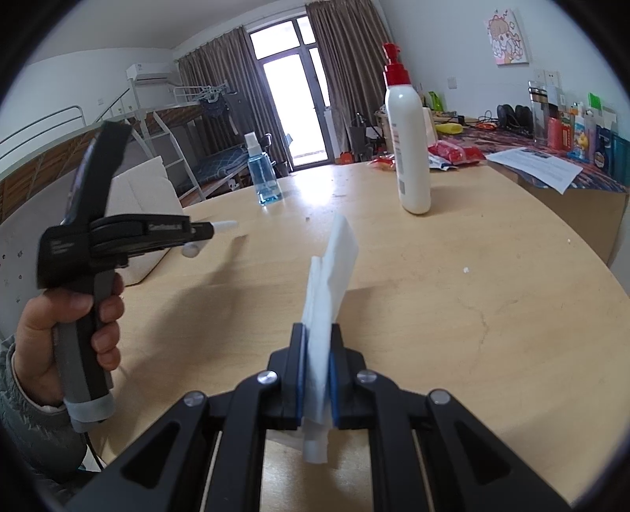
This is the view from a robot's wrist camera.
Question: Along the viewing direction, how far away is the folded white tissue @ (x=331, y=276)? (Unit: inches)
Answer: The depth of the folded white tissue @ (x=331, y=276) is 4.9 inches.

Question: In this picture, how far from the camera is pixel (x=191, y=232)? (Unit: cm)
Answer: From the lens, pixel (x=191, y=232) is about 15.9 centimetres away.

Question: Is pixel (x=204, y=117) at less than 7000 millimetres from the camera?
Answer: yes

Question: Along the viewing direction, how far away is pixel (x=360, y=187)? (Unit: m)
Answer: The camera sees pixel (x=360, y=187) at a depth of 0.366 metres.

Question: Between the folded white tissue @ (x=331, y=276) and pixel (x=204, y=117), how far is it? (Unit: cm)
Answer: Pixel (x=204, y=117) and the folded white tissue @ (x=331, y=276) are 433.8 centimetres apart.

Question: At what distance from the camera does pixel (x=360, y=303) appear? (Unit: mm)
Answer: The distance from the camera to pixel (x=360, y=303) is 175 millimetres.

